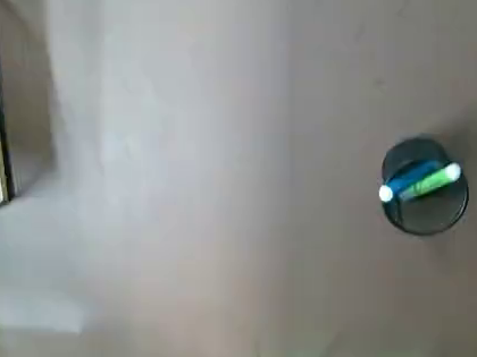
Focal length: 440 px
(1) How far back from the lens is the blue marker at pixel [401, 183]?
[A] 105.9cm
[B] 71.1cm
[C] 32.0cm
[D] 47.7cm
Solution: [D]
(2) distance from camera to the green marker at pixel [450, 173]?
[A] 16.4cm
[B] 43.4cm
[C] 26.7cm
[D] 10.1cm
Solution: [B]
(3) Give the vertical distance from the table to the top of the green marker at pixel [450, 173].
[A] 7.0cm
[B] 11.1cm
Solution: [B]
